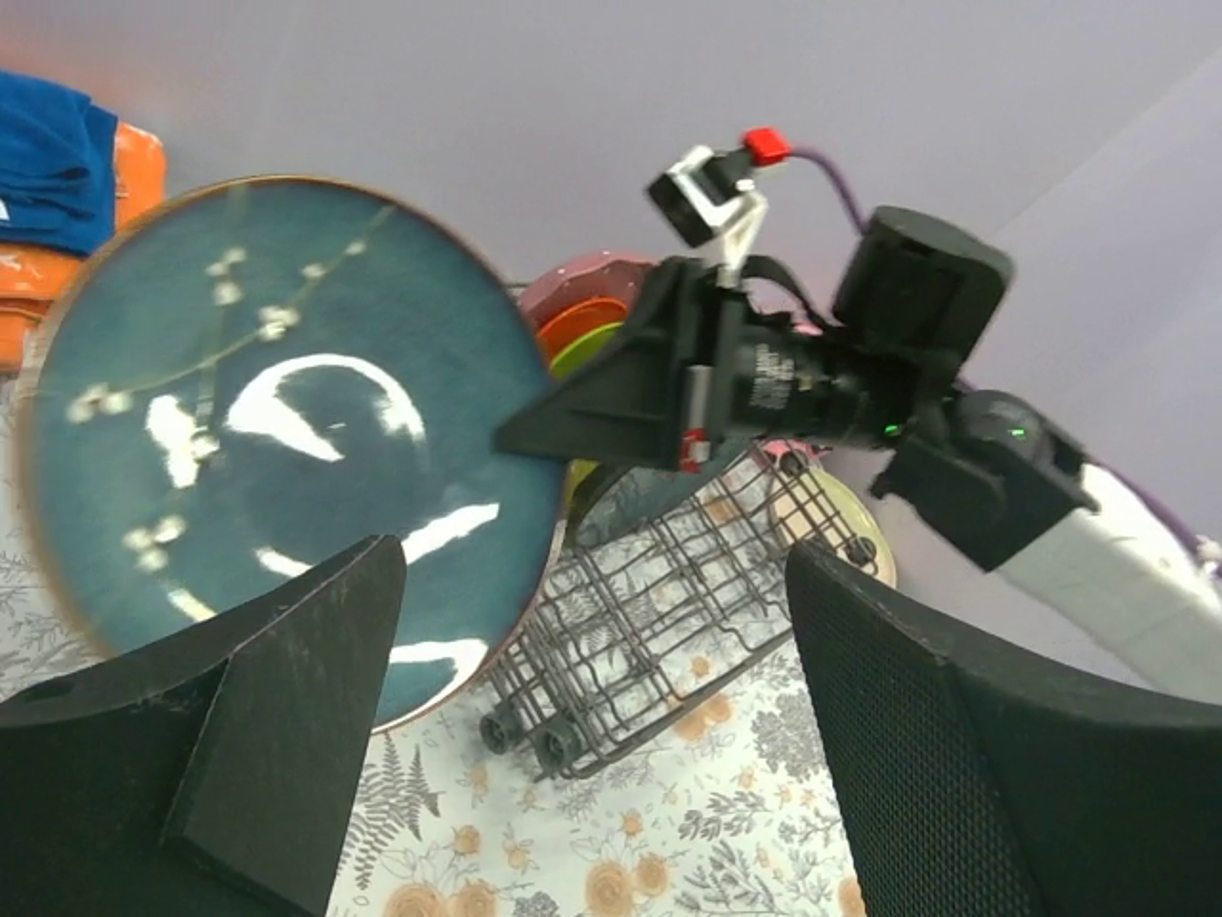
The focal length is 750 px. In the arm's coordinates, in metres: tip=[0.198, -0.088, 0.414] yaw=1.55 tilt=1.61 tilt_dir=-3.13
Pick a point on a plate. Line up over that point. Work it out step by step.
Plate: pixel (260, 386)
Going straight down, the gripper lands: below the image
Offset right in the image ≈ -0.069 m
Offset up in the image ≈ 0.121 m
Image right, in the arm's axes = (cos(yaw), sin(yaw)) = (cos(1.55), sin(1.55)) = (0.021, 1.000)
Image up, in the arm's axes = (-sin(yaw), cos(yaw)) = (-1.000, 0.021)
Move = offset right * image right + offset up * image up = -0.069 * (0.021, 1.000) + 0.121 * (-1.000, 0.021) = (-0.122, -0.066) m
Goal = tip + move = (0.198, -0.088) + (-0.122, -0.066) = (0.076, -0.154) m
Length of the move = sqrt((-0.122)^2 + (-0.066)^2) = 0.139 m
Lined up before moving (within 0.02 m)? 0.139 >= 0.02, so no
